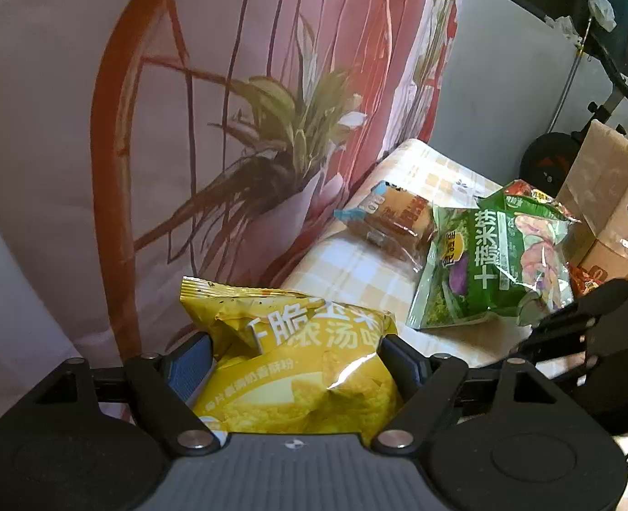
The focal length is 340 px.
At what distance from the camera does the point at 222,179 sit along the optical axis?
0.20m

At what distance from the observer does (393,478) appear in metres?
0.05

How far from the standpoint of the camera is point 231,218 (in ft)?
0.77

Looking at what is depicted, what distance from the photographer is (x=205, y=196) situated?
194mm

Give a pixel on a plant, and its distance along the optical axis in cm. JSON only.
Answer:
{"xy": [256, 130], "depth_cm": 21.0}

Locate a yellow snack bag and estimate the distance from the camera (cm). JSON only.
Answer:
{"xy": [298, 368], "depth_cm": 11.4}

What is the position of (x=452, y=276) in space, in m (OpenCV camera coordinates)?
(0.125, 0.019, 0.290)

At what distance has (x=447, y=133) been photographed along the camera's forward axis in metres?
1.26

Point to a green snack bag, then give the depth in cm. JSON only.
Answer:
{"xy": [494, 263], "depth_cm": 26.9}

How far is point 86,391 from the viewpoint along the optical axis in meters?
0.07

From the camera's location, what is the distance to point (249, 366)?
11.5 centimetres

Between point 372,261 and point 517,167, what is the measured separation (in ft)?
5.40

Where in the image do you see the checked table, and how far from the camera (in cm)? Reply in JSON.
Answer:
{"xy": [348, 276], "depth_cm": 32.4}

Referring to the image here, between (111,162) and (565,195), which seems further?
(565,195)

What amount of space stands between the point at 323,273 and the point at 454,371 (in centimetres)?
23.4

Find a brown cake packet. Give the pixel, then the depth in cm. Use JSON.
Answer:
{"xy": [398, 222], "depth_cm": 33.5}

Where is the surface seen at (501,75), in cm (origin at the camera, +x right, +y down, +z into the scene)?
(80.3, -75.4, 113.4)

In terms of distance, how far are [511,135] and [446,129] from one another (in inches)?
17.59

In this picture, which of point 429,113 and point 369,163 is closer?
point 369,163

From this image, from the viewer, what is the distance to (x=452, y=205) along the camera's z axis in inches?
18.45

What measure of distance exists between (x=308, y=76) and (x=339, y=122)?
0.332 feet

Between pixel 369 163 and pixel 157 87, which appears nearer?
pixel 157 87

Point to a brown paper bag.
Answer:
[608,185]
